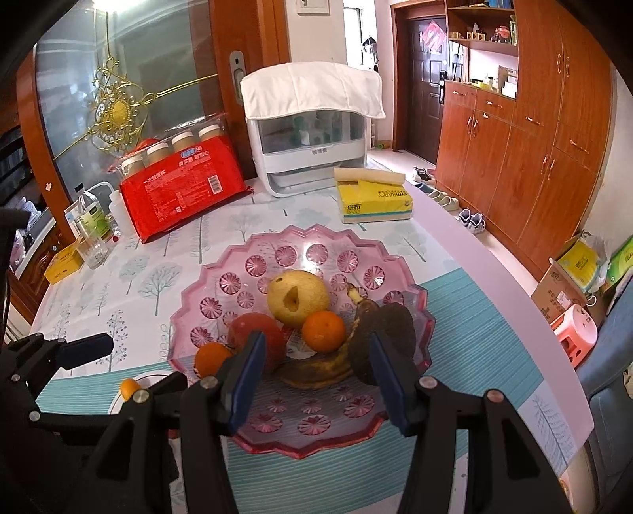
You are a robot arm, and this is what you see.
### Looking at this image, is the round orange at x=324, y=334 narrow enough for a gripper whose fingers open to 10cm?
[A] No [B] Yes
[B]

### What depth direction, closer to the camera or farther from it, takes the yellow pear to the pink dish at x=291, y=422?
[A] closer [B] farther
[A]

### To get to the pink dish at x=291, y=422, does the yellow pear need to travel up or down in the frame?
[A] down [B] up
[A]

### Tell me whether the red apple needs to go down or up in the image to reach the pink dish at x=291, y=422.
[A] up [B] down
[B]

